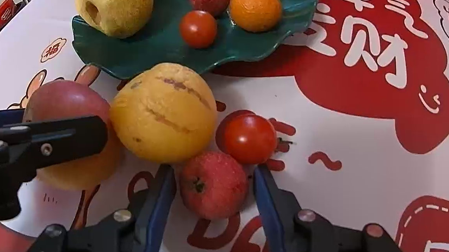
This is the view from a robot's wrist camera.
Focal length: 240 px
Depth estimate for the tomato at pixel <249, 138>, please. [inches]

4.5 in

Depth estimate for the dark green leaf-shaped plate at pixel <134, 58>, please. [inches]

6.9 in

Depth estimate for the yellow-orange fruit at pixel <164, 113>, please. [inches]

3.9 in

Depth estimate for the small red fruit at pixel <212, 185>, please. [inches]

3.9 in

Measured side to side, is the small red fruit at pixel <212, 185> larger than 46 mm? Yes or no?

no

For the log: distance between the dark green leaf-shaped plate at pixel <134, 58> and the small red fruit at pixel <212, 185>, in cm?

12.2 cm

